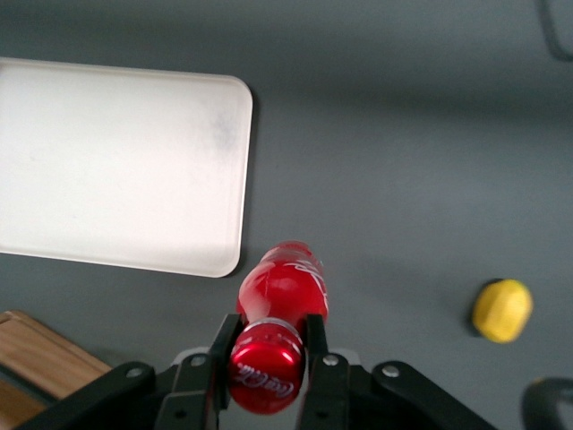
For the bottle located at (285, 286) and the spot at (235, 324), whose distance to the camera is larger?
The bottle located at (285, 286)
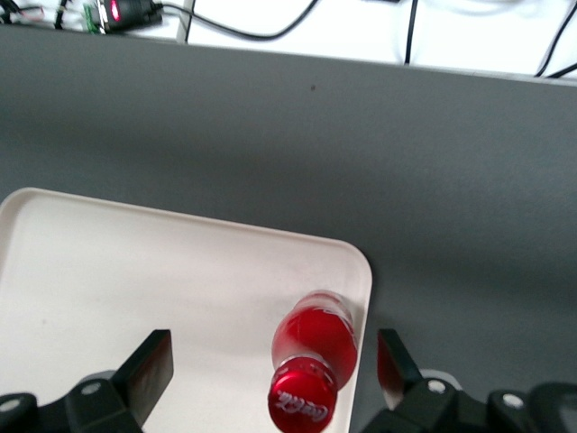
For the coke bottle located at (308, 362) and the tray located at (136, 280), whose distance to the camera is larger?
The tray
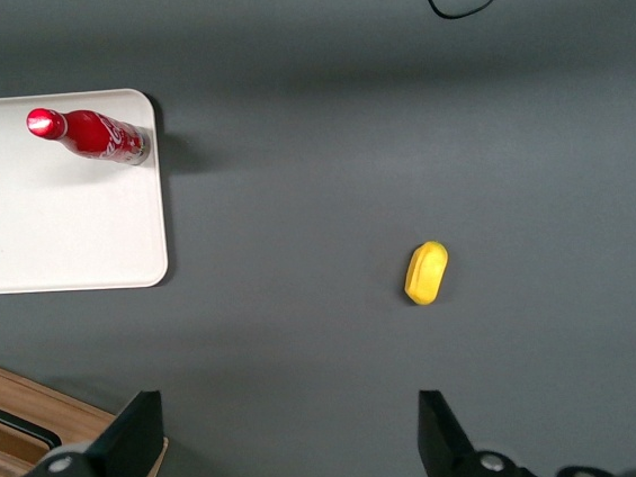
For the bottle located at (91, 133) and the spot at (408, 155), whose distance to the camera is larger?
The spot at (408, 155)
